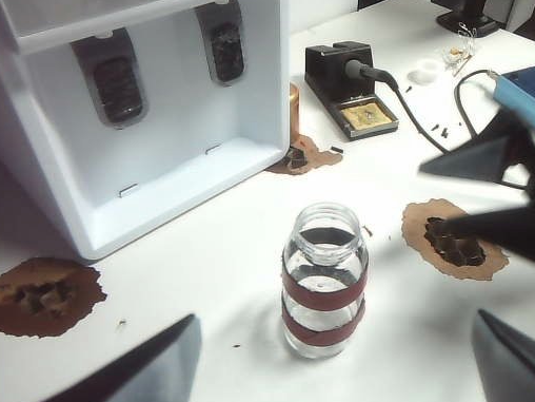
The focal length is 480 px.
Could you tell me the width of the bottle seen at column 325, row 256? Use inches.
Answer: approx. 2.3 in
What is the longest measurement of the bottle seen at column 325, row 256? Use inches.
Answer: approx. 4.9 in
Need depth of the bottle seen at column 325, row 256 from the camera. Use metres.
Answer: approx. 0.326 m
